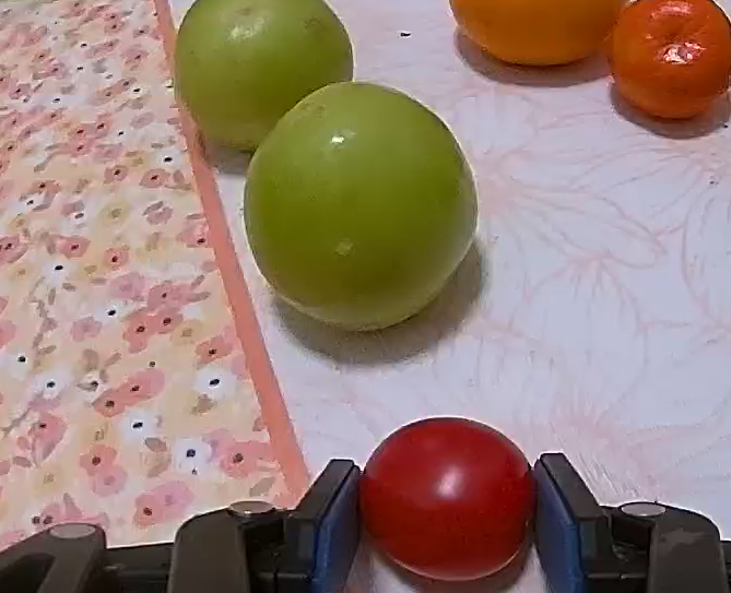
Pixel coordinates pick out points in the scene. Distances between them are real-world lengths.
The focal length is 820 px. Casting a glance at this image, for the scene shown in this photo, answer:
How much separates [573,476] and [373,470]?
0.120 ft

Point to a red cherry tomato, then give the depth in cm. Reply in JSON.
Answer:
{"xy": [447, 498], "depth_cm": 13.6}

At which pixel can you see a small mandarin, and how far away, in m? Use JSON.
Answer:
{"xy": [673, 52], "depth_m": 0.212}

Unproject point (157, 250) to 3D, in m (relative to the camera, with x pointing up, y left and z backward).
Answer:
(0.013, 0.058, -0.223)

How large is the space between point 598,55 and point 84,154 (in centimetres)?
17.3

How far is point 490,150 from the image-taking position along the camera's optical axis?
0.762 ft

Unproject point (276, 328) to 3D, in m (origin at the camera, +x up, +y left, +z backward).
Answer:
(-0.008, 0.022, -0.201)

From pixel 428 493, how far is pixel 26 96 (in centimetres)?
23.0

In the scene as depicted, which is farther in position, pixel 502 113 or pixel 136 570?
pixel 502 113

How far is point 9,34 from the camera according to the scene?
316 millimetres

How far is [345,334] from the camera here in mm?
197

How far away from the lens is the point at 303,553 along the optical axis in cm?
11.0

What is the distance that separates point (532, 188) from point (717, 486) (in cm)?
9.8

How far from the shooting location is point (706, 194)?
212mm

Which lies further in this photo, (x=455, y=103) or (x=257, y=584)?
(x=455, y=103)

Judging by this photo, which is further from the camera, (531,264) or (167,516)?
(531,264)

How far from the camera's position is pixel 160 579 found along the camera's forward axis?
10.1cm

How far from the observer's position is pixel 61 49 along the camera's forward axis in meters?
0.30

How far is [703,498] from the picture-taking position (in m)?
0.16
